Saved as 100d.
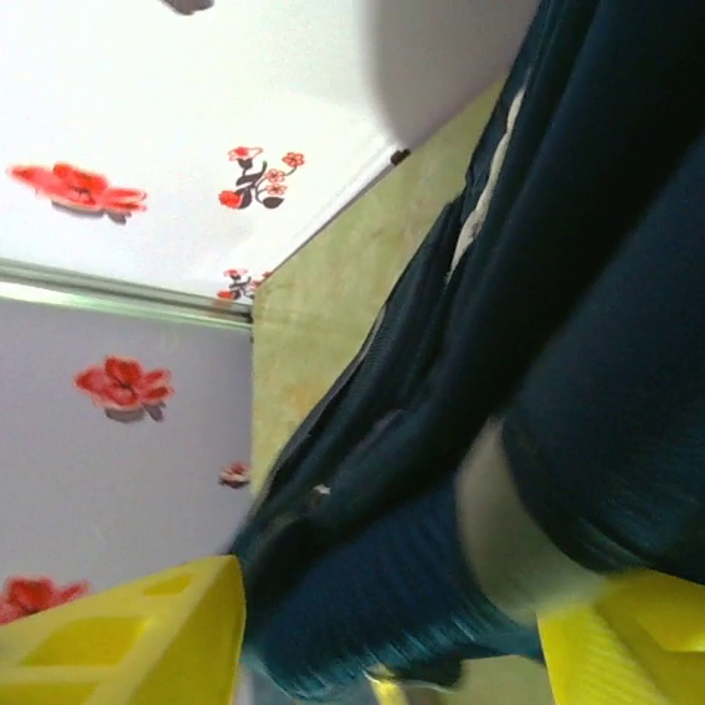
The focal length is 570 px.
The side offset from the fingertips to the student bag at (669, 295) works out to 1.1 inches to the right.
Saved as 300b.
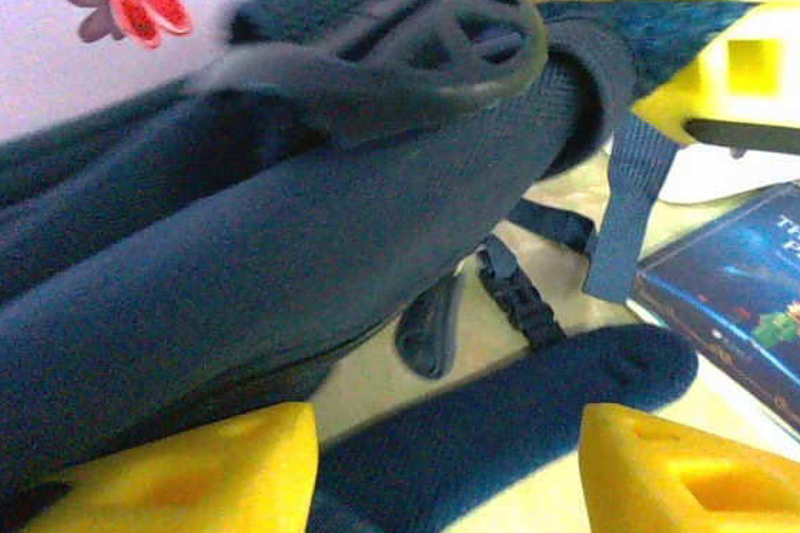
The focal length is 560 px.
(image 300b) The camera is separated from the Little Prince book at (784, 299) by 13.8 inches.
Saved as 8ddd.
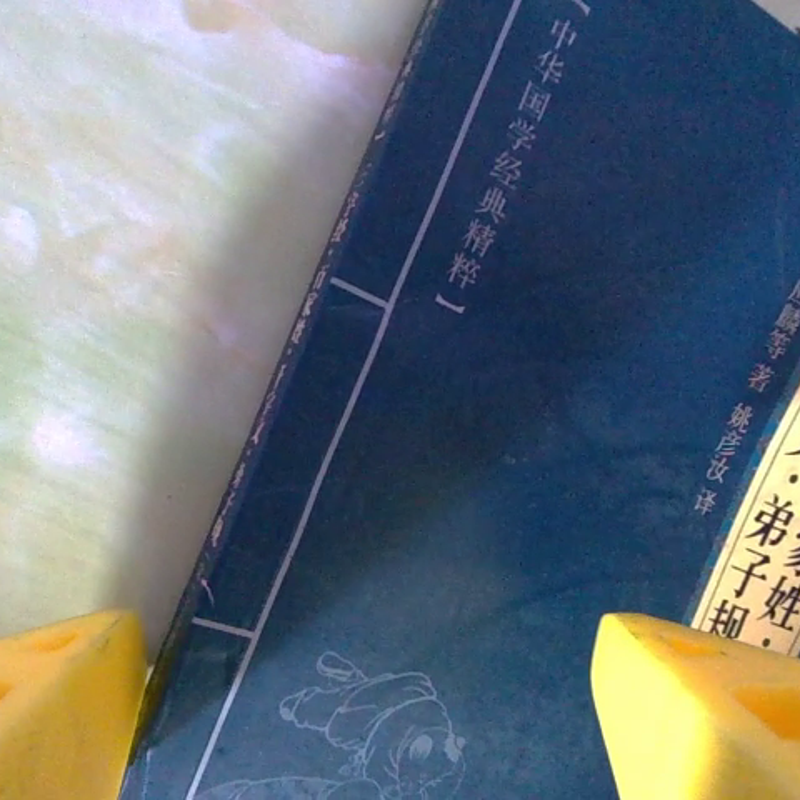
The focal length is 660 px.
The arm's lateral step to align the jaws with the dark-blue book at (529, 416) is 1.0 inches to the right.
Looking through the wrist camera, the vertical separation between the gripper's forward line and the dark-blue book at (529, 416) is 0.8 inches up.
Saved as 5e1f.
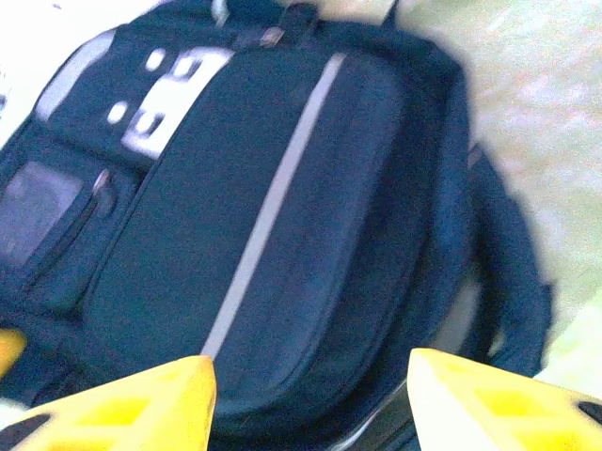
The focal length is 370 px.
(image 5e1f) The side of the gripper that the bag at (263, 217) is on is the left.
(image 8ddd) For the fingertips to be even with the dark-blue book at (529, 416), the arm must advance 0.8 inches.
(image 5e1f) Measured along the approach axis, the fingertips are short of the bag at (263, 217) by 5.4 inches.
